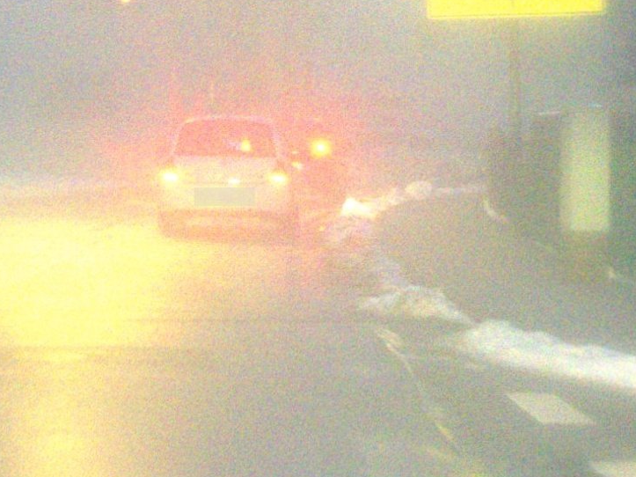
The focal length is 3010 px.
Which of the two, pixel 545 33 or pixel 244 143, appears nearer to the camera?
pixel 244 143

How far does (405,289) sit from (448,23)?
26015 millimetres

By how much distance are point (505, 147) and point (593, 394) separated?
107ft

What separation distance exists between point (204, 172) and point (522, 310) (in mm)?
16818

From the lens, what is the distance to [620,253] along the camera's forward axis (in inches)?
949

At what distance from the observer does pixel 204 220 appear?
3442 centimetres

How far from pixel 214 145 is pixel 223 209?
738 mm

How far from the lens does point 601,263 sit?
24211 mm

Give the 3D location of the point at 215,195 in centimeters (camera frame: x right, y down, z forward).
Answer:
(-118, -48, 3445)

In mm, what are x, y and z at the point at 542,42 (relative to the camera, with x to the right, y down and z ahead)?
(3479, -3026, 46902)

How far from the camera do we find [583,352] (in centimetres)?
1672

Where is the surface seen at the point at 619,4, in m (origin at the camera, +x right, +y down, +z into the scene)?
(4.65, -3.58, 46.57)

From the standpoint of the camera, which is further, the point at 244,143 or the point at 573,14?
the point at 573,14

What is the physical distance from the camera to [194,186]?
3450cm

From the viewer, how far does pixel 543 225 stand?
46960 millimetres

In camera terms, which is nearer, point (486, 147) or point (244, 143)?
point (244, 143)

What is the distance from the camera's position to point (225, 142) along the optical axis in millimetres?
34502

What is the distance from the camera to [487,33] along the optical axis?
1849 inches

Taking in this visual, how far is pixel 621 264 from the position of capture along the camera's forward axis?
24.2 metres

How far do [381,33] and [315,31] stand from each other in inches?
40.8

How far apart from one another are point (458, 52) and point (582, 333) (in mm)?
30232
